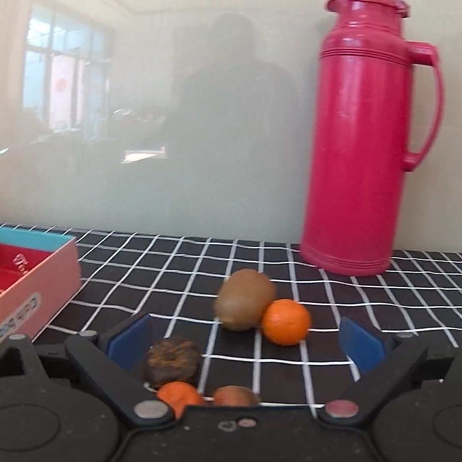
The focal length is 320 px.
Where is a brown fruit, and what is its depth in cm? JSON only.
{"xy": [234, 396], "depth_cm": 17.2}
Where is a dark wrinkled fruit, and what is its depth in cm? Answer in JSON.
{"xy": [171, 359], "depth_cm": 20.4}
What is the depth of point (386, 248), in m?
0.40
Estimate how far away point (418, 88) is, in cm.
42.3
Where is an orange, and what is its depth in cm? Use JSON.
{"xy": [285, 321], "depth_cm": 25.2}
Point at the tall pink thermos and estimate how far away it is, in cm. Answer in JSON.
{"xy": [364, 140], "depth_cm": 35.1}
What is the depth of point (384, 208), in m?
0.38
